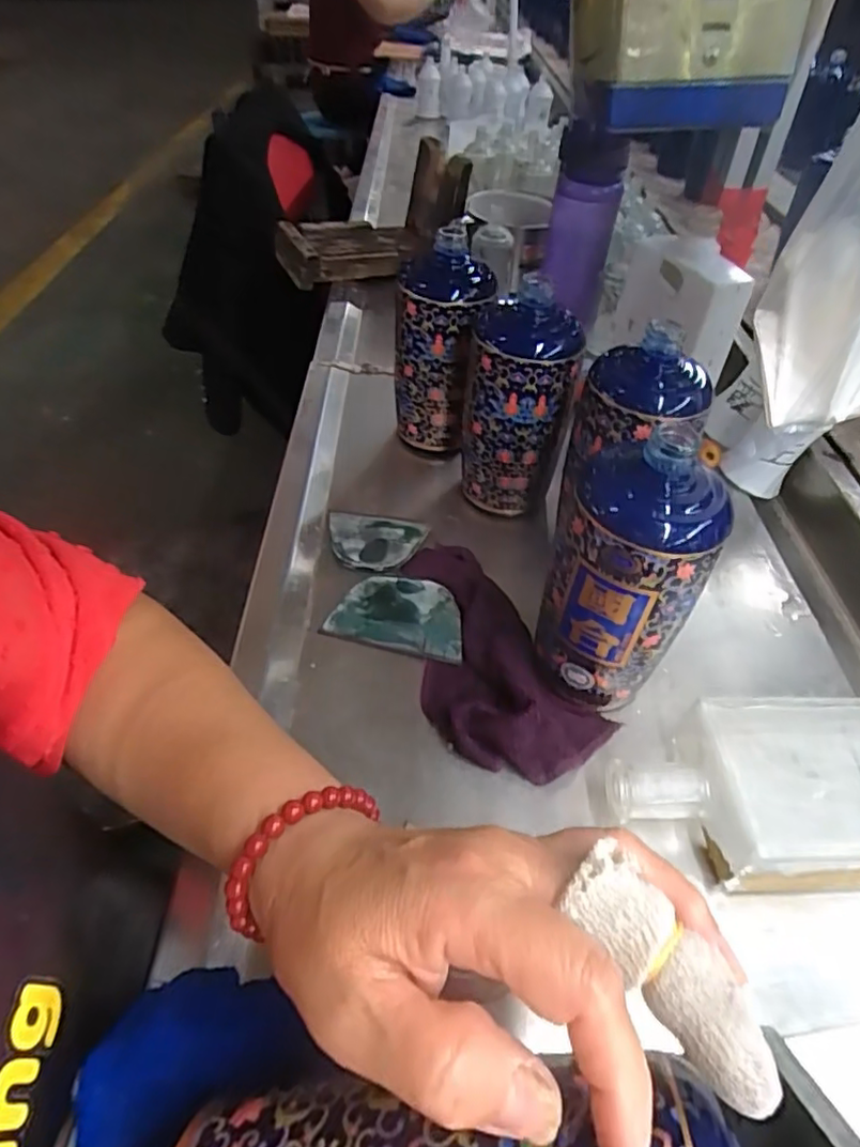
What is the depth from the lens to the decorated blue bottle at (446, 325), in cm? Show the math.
Opposite edges: (462, 220), (408, 448)
True size across the line of sight ≈ 20.3 cm
Size in pixels = √((462 - 408)² + (448 - 220)²) = 234 px
Focal length ≈ 640 px
Depth = focal length × true size / size in pixels = 640 × 20.3 / 234 = 55.5 cm
